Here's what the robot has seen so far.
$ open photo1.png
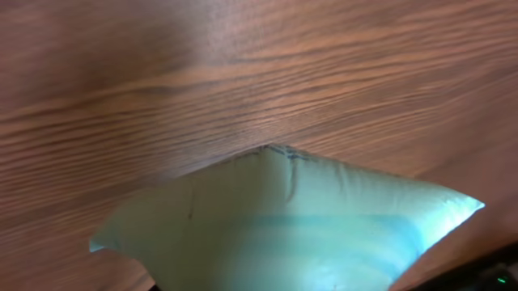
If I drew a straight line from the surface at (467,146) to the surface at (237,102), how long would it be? I'd say 11.0 inches.
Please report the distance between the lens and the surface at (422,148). It's 11.3 inches away.
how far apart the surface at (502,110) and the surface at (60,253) My estimate is 18.5 inches.
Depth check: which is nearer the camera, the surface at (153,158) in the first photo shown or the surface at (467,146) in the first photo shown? The surface at (153,158) in the first photo shown is nearer the lens.
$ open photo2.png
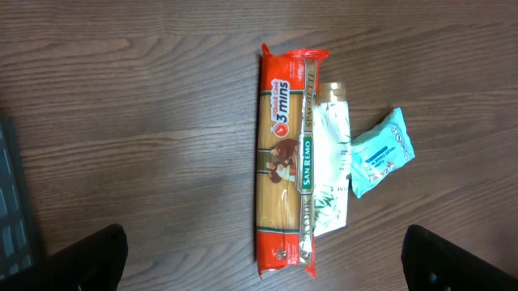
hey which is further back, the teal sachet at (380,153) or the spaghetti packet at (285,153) The teal sachet is further away.
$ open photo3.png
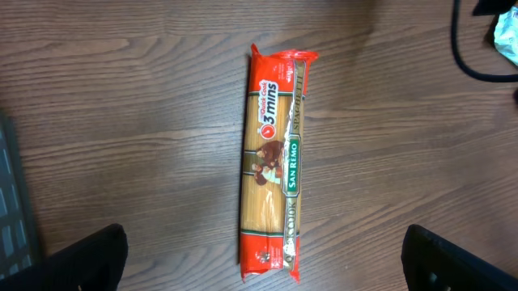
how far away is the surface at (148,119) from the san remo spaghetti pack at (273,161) Looks like 6.7 inches.
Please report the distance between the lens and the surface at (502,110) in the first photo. The surface at (502,110) in the first photo sits about 11.8 inches away.
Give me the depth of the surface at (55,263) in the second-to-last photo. 2.7 inches, roughly.
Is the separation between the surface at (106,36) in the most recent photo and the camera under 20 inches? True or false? True
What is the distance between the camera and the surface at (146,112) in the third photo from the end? 7.7 inches, roughly.
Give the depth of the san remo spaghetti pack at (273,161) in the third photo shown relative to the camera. 13.2 inches or so.
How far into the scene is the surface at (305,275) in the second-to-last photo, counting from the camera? 15.3 inches, roughly.
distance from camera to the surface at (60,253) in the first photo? 8.5 inches from the camera.
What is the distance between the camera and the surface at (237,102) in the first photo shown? The surface at (237,102) in the first photo shown sits about 8.3 inches away.
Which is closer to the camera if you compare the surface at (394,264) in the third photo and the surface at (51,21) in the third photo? The nearer one is the surface at (51,21) in the third photo.
